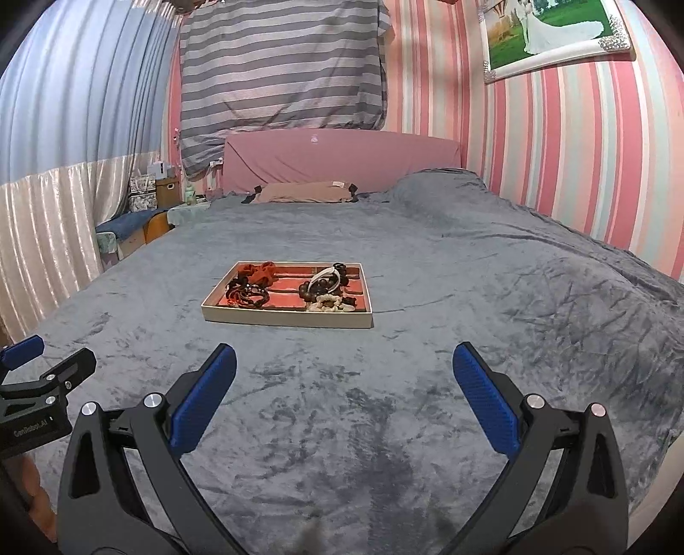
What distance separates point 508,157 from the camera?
1.357m

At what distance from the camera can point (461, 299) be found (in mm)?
563

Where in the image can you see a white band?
[325, 282]

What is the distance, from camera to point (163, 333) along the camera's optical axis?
41.6 cm

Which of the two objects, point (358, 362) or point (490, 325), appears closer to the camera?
point (358, 362)

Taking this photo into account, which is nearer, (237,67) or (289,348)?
(289,348)

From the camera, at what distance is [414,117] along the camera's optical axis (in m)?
1.932

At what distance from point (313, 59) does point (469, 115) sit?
1350 millimetres

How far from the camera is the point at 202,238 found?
0.968 meters

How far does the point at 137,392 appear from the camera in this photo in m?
0.278

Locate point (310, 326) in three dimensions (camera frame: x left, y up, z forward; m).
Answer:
(0.058, -0.100, 0.474)

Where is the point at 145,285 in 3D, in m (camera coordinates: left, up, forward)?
(0.540, -0.039, 0.580)

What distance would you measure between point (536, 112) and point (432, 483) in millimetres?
1720

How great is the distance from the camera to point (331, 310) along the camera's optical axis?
0.493 meters

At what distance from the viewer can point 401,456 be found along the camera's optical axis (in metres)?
0.246

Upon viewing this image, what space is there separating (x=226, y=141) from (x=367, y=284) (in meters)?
1.953

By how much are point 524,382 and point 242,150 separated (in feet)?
7.402

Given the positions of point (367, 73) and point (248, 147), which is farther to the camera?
point (248, 147)
